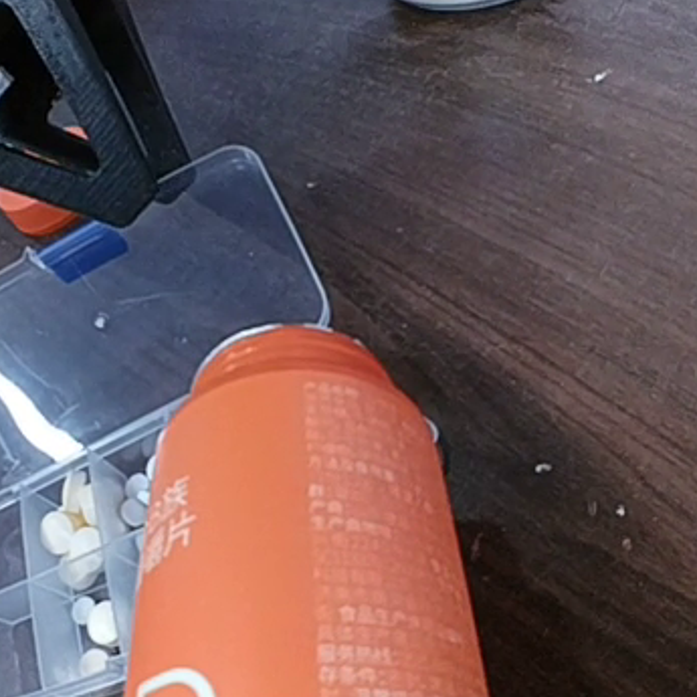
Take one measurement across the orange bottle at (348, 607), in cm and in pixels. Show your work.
Actual span ~ 4.4 cm
Endpoints: (138, 607), (469, 607)
Span in the image = 469 - 138 = 331 px
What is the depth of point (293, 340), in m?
0.121
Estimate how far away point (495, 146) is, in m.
0.211
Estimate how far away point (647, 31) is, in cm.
21.6
